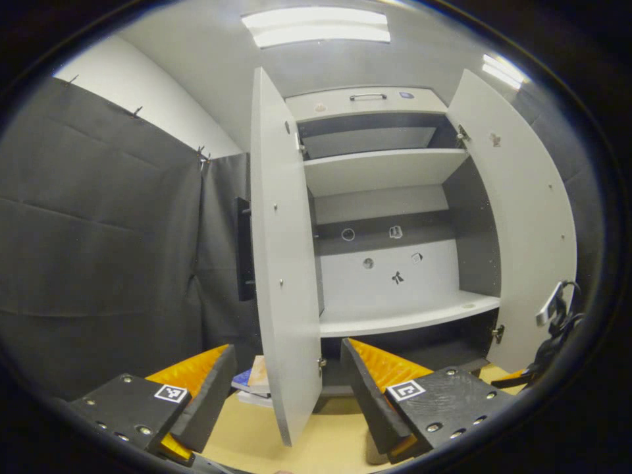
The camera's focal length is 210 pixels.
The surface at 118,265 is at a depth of 622 millimeters.
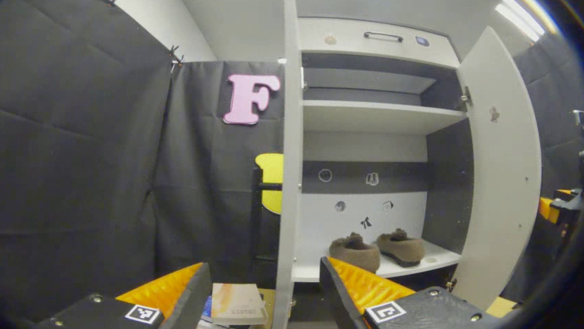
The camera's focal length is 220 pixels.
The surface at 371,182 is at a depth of 762 millimeters.
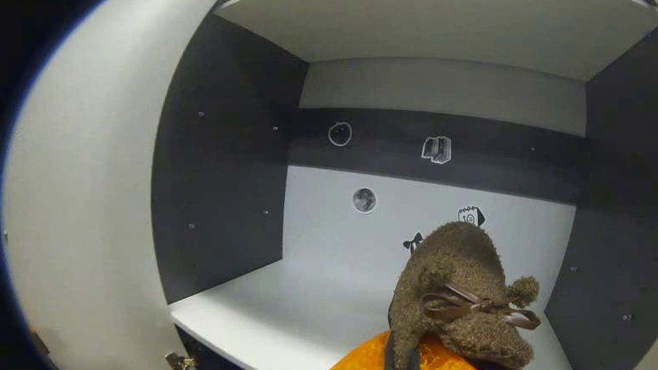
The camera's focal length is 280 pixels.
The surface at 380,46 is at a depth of 381 millimeters.
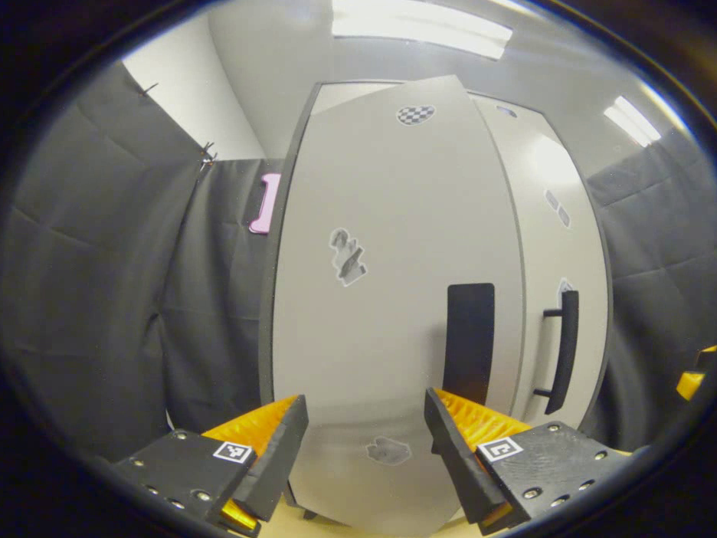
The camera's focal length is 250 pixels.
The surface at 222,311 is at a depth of 893 millimeters.
